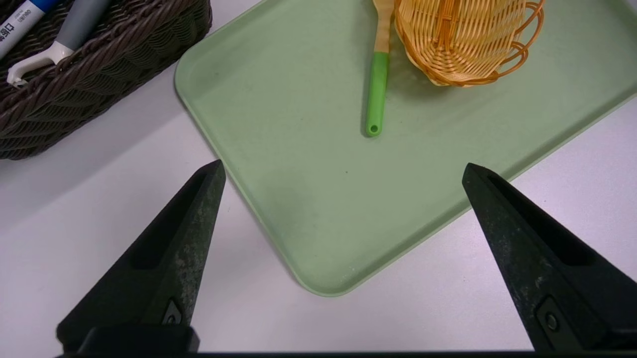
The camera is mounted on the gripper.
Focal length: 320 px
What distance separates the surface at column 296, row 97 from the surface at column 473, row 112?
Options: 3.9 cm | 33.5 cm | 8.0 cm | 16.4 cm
16.4 cm
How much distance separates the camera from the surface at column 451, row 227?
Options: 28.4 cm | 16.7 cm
28.4 cm
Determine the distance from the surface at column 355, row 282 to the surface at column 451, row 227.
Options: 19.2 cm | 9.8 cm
9.8 cm
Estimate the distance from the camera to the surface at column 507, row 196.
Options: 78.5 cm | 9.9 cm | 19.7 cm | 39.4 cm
9.9 cm
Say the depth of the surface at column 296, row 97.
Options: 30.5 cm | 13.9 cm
30.5 cm
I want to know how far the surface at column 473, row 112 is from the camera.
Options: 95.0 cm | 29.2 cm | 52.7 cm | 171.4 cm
29.2 cm
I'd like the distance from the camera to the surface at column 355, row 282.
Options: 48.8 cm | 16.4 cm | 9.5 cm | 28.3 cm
28.3 cm
